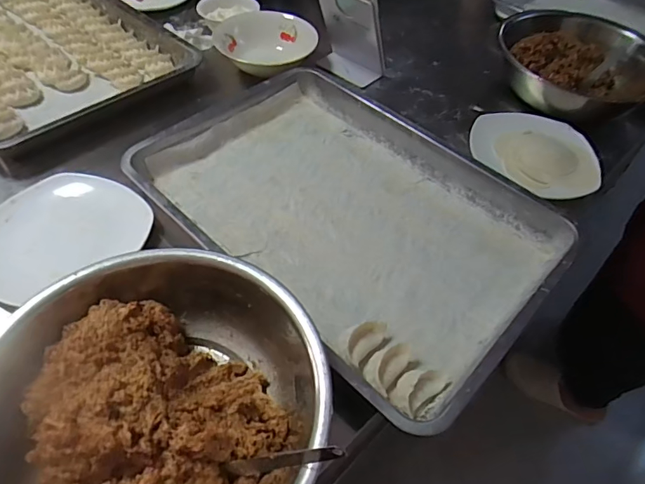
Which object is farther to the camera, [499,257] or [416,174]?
[416,174]

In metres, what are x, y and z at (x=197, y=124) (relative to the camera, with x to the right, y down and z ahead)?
(-0.173, -0.163, 0.637)

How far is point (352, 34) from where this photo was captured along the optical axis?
73.3 cm

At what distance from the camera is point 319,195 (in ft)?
2.002

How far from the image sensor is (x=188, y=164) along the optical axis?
637 millimetres

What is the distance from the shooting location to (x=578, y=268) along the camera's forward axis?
97.6 centimetres

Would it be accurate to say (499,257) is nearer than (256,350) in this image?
No

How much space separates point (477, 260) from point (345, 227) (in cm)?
16.7

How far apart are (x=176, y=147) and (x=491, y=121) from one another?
0.460 metres

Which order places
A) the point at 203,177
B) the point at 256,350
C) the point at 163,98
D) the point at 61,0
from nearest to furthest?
the point at 256,350
the point at 203,177
the point at 163,98
the point at 61,0

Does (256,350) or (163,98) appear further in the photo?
(163,98)

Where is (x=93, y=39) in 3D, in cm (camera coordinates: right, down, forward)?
(-39.0, -34.6, 78.7)

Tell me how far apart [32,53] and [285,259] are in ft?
1.834

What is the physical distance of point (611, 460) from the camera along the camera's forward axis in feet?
3.769

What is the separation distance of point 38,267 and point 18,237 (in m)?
0.043

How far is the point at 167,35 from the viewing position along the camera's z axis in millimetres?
776

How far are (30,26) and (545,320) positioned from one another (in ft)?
3.843

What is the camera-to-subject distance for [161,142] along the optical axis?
614mm

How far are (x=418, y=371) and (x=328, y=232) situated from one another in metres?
0.205

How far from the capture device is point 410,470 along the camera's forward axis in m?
1.255

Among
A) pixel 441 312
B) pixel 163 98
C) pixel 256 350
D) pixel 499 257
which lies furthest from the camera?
pixel 163 98

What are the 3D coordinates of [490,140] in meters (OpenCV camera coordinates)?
(0.249, -0.150, 0.673)

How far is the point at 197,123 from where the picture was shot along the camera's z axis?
0.637 m
